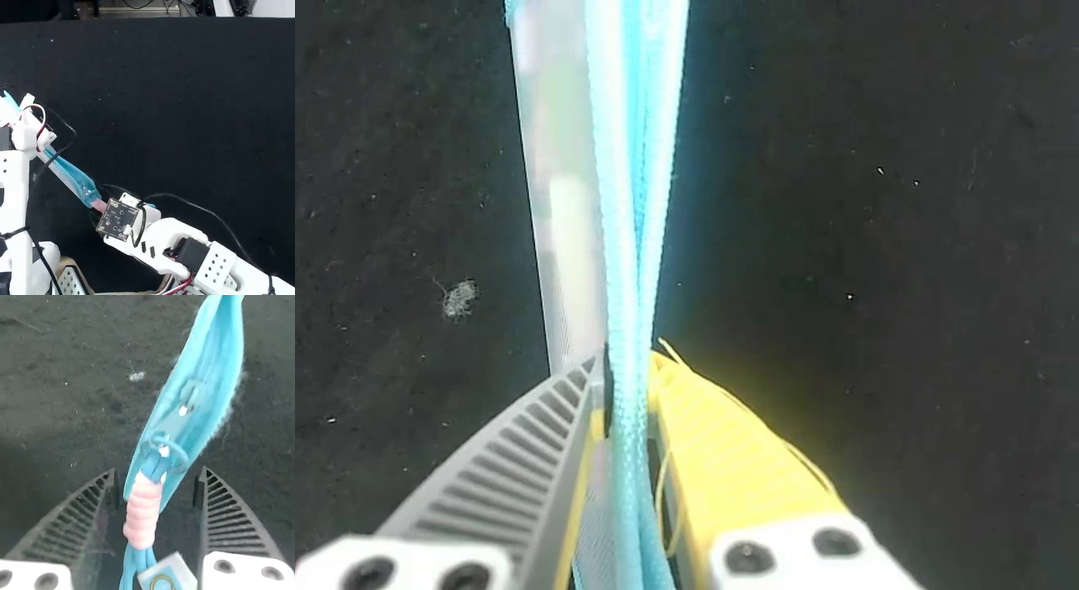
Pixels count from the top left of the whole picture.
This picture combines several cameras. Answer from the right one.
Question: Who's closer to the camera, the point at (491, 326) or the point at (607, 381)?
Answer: The point at (607, 381).

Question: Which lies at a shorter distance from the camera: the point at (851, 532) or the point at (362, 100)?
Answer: The point at (851, 532).

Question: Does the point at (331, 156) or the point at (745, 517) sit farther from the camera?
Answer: The point at (331, 156).

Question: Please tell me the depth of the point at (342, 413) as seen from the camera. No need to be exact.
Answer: 201 mm.

